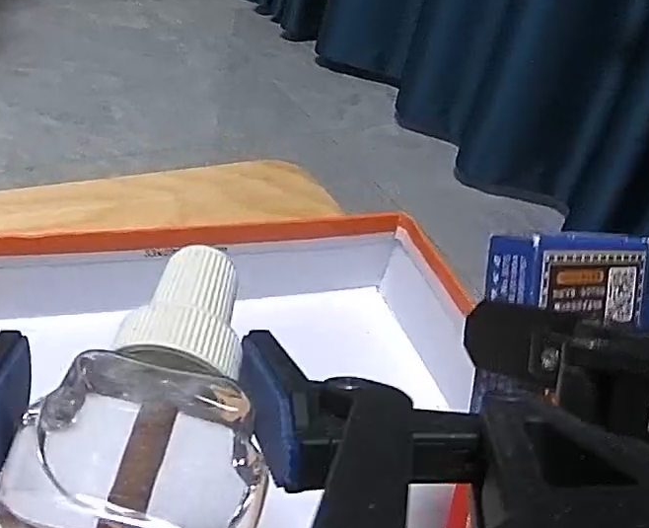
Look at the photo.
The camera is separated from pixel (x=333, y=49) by 139.7 centimetres.
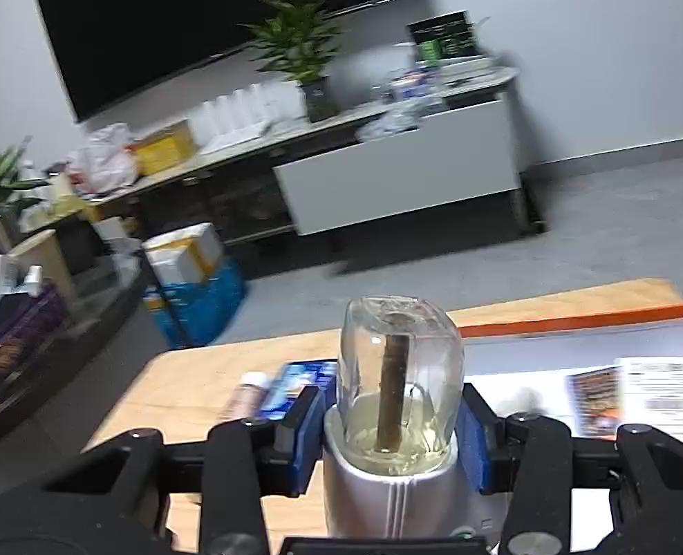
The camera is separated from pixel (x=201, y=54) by 153.6 centimetres.
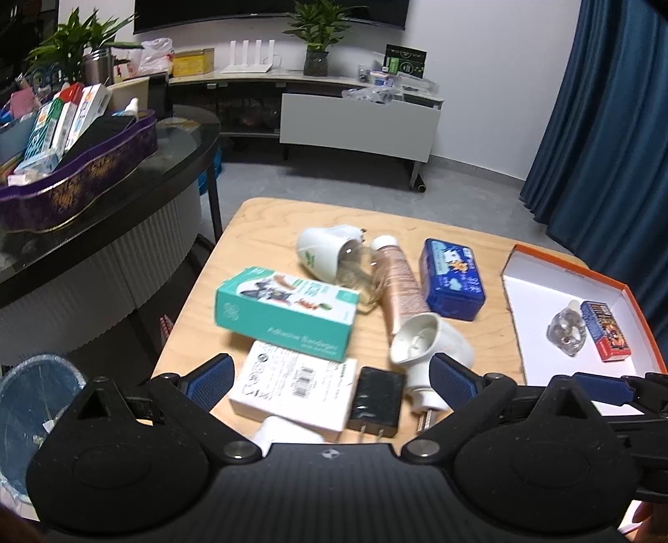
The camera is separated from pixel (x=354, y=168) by 136.7 centimetres.
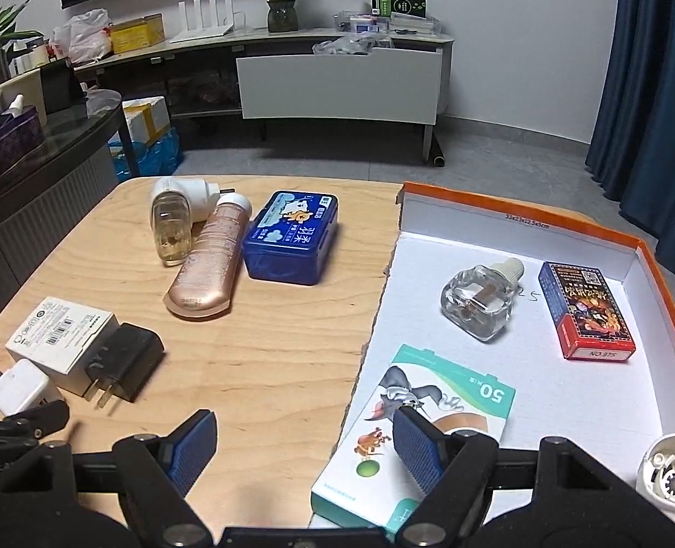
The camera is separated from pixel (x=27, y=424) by 15.2 centimetres.
